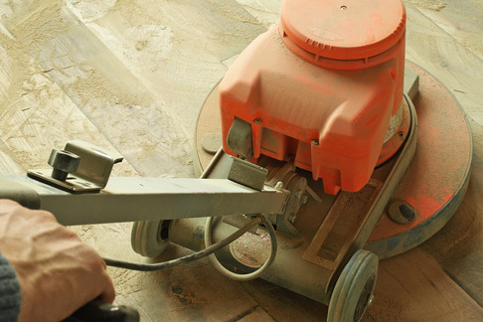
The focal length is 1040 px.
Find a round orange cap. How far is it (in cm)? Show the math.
Pixel: (343, 16)
Opposite edges: (281, 12), (404, 20)
Size in pixels = √((404 - 281)² + (20 - 12)²) = 123 px
Physical size ≈ 16.6 cm
Distance = focal length · physical size / size in pixels = 1040 · 16.6 / 123 = 140.4 cm
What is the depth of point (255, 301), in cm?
156.9
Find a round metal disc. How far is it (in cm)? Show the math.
Pixel: (423, 170)
Opposite edges: (195, 138), (469, 176)
Size in pixels = √((469 - 195)² + (176 - 138)²) = 277 px
Physical size ≈ 43.8 cm
Distance = focal length · physical size / size in pixels = 1040 · 43.8 / 277 = 164.4 cm
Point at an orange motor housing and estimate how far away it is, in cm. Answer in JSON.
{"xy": [323, 80], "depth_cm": 139.3}
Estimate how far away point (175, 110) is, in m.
1.807
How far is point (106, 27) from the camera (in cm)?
192.4
